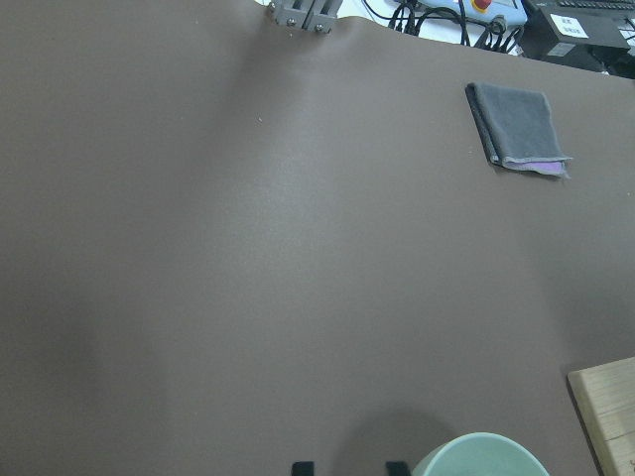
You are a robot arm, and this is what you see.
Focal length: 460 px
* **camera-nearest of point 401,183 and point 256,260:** point 256,260
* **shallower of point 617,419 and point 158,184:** point 158,184
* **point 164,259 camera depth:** 13.7 in
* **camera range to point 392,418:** 14.4 in
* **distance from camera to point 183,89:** 16.5 in
